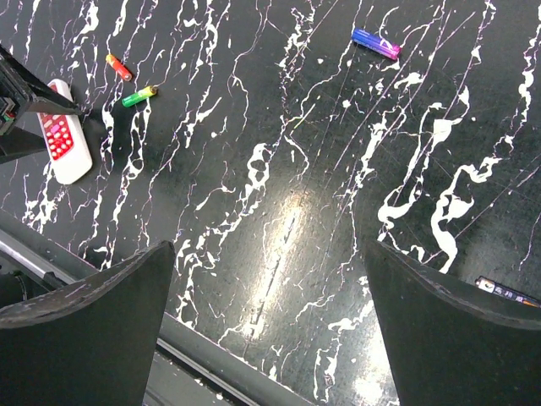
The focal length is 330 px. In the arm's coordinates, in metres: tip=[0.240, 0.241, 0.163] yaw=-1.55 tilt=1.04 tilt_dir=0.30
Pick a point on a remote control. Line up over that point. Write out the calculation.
Remote control: at (70, 156)
Going straight down, the gripper lands at: (345, 246)
Gap right in the image ~ -0.328 m
Gap up in the image ~ 0.109 m
Image right, in the arm's axes = (cos(yaw), sin(yaw)) = (cos(-1.55), sin(-1.55)) = (0.021, -1.000)
Image up, in the arm's axes = (-sin(yaw), cos(yaw)) = (1.000, 0.021)
Move = gap right * image right + gap up * image up = -0.328 * (0.021, -1.000) + 0.109 * (1.000, 0.021) = (0.102, 0.330) m
New position = tip + move = (0.240, 0.241) + (0.102, 0.330) = (0.342, 0.571) m
Length of the move = sqrt(0.102**2 + 0.330**2) = 0.345 m
Lined up before the move (within 0.02 m)? 0.345 >= 0.02, so no
